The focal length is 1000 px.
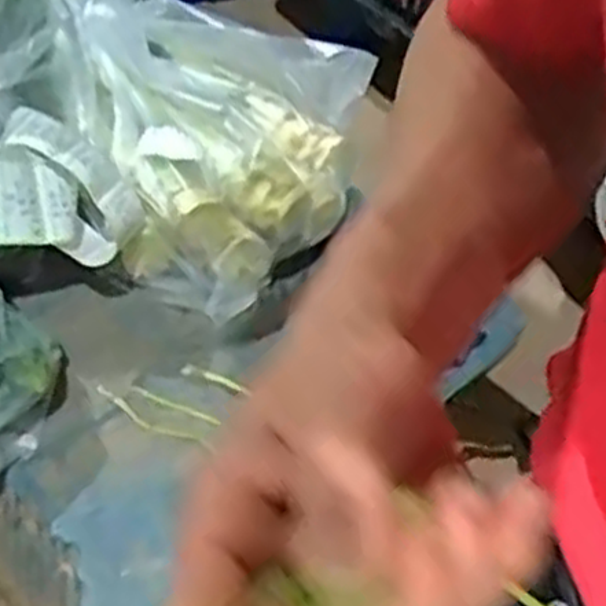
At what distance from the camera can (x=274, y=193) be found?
2.821 feet

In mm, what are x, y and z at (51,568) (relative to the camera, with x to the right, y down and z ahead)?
(-182, 191, 709)

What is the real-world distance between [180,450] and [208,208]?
197 mm

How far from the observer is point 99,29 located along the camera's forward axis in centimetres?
96.9

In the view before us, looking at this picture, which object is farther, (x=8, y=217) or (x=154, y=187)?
(x=154, y=187)

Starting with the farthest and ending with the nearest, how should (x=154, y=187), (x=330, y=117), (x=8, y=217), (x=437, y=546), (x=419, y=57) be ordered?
(x=330, y=117) > (x=154, y=187) > (x=8, y=217) > (x=419, y=57) > (x=437, y=546)

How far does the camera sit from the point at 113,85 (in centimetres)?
91.3

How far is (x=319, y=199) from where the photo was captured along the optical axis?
35.17 inches

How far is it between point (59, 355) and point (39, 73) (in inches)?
10.07

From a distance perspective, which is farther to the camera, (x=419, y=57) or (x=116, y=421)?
(x=116, y=421)

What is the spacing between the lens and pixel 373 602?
0.24 meters

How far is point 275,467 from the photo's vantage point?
0.889ft

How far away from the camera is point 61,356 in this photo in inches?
30.83

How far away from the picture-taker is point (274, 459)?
27.3 cm

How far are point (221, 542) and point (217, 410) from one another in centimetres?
56.3

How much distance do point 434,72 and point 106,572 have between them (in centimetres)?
43.4

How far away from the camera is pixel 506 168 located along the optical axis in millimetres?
397

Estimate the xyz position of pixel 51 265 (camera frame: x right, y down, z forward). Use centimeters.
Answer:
(-21.2, -3.1, 85.4)

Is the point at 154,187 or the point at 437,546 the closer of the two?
the point at 437,546

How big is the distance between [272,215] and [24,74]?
23.9 centimetres

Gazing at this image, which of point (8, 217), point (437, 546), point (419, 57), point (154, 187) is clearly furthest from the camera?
point (154, 187)

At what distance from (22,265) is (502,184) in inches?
21.20

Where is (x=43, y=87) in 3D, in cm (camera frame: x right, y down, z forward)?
(-22.0, -18.1, 87.4)
